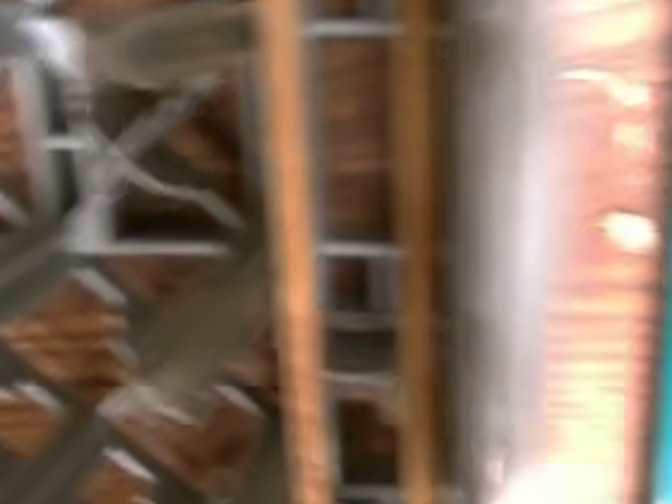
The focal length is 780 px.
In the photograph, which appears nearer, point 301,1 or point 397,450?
point 301,1

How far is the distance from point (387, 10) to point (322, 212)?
52 mm

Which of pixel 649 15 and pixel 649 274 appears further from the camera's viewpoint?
pixel 649 274

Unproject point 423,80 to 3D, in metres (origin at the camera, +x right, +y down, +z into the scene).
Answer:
(0.021, -0.040, 0.182)

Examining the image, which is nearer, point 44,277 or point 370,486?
point 44,277

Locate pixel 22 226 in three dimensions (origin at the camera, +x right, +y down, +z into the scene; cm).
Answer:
(-7.3, -0.6, 20.2)

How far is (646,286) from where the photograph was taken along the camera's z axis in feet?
0.666

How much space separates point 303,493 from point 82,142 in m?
0.105

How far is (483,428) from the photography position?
8.45 inches

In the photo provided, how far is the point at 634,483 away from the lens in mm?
223

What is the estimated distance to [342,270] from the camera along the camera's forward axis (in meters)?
0.201

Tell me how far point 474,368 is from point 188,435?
0.277ft

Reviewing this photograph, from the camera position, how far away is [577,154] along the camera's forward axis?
0.195 m

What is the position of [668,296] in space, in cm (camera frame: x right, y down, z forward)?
(9.1, 1.2, 20.2)

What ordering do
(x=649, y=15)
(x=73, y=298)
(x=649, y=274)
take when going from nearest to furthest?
(x=649, y=15)
(x=649, y=274)
(x=73, y=298)

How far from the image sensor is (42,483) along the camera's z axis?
0.648ft

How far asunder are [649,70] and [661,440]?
10.6 centimetres

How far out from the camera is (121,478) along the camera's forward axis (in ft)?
0.767

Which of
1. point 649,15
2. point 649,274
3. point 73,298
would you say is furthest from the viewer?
point 73,298

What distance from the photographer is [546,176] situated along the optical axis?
0.647 ft

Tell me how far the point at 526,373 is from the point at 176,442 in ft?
0.334

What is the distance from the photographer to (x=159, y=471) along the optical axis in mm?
228

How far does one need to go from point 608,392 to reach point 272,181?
4.37 inches
